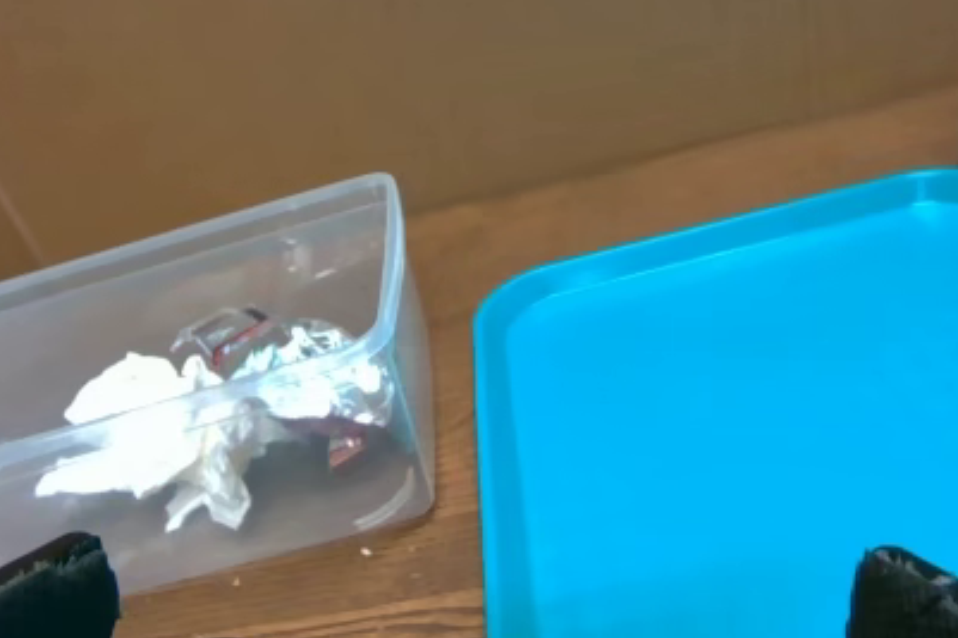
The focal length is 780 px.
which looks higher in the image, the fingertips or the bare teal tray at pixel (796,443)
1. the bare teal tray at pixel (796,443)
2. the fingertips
1

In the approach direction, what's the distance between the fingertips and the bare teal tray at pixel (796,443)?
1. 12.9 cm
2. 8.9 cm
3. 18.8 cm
3

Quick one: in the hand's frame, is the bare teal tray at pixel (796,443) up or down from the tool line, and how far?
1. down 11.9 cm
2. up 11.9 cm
1

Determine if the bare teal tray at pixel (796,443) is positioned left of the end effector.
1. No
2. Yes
1

